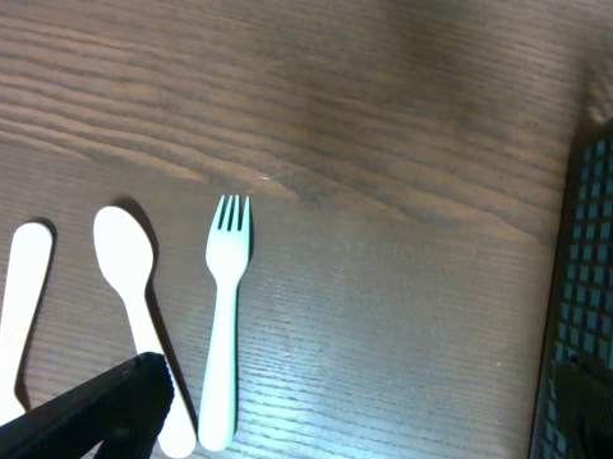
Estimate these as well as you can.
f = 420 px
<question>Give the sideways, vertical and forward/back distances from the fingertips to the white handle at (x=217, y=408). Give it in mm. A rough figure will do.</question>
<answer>87 millimetres to the left, 141 millimetres down, 111 millimetres forward.</answer>
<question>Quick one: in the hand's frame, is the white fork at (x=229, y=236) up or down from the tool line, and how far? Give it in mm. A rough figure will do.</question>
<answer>44 millimetres down.</answer>
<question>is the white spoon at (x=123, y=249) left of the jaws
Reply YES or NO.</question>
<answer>YES.</answer>
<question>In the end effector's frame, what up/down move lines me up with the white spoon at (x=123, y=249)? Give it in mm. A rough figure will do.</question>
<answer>50 millimetres down.</answer>
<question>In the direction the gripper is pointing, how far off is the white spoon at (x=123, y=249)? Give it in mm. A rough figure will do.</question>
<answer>152 millimetres.</answer>
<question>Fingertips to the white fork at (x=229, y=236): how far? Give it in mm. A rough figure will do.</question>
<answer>181 millimetres.</answer>
